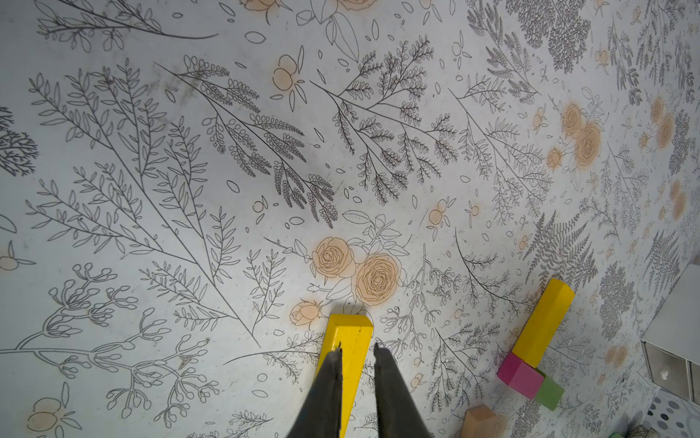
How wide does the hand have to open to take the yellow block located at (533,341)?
Maybe 3.3 cm.
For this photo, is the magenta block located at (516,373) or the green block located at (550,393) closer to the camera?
The closer one is the magenta block.
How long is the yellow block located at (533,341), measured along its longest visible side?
It's about 9.0 cm long.
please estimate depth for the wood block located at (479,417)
I'd say 26.6 cm.
